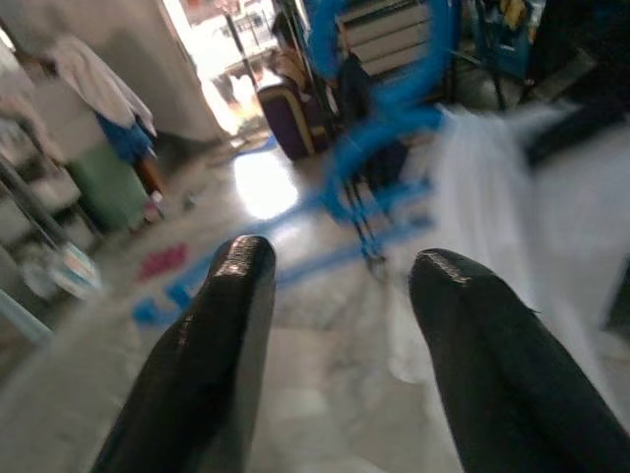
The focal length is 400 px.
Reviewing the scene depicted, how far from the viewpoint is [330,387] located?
1.074 meters

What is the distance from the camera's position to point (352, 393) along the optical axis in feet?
3.417

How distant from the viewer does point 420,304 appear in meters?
0.096

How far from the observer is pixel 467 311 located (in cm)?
7.2

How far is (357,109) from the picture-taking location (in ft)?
2.923

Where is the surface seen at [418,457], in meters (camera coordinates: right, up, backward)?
(0.218, -0.493, -0.884)

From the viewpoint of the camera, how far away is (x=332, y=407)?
1028mm

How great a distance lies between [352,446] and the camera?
93.6cm

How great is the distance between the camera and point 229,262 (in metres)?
0.082

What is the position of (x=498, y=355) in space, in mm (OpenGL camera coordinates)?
(28, -19, -64)

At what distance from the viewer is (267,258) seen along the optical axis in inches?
3.48

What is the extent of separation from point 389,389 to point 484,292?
103.3 centimetres

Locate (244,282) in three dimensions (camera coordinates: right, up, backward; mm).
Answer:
(-14, -9, -76)
